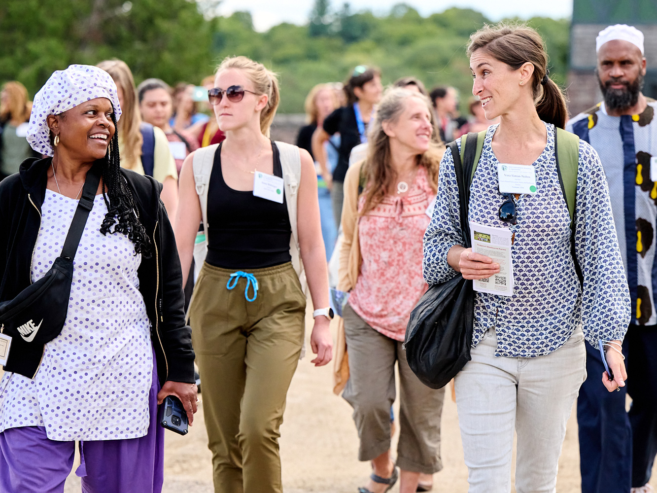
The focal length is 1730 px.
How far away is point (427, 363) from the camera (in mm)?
5956

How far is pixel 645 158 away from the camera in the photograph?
8066mm

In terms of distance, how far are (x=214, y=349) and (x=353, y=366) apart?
1.34 meters

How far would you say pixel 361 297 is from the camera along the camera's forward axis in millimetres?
8720

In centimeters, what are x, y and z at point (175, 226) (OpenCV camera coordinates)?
(-71, -9, 796)

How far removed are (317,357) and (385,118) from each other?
173 centimetres

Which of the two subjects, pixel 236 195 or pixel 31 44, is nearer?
pixel 236 195

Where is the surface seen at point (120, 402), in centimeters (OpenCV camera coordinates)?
(-68, 51, 562)

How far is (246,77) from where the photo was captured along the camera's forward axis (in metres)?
7.88

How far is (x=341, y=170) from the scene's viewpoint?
628 inches

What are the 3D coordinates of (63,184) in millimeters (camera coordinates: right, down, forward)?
(-876, -205, 5720)

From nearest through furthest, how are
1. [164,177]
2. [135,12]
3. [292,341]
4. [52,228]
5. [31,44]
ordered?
1. [52,228]
2. [292,341]
3. [164,177]
4. [31,44]
5. [135,12]

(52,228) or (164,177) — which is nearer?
(52,228)

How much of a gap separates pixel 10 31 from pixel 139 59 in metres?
6.06

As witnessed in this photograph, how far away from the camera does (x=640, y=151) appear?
8.08 meters

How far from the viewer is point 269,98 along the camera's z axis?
26.9ft

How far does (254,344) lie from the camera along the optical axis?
7.48 meters

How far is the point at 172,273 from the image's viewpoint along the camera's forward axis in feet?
19.6

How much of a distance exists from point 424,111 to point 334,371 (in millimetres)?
1452

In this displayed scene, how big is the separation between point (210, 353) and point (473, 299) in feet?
6.24

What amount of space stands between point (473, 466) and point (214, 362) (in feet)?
6.47

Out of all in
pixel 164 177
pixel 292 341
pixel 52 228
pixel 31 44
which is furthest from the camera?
pixel 31 44

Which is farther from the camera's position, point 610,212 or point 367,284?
point 367,284
